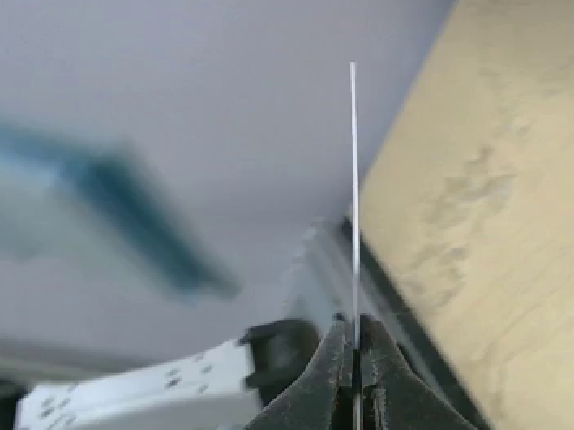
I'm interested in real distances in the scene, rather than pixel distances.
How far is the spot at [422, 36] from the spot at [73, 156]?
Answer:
Somewhere around 632 millimetres.
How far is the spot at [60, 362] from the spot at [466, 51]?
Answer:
Somewhere around 625 millimetres.
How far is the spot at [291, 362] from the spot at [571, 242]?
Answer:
Somewhere around 250 millimetres.
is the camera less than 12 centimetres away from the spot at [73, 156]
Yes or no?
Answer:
no
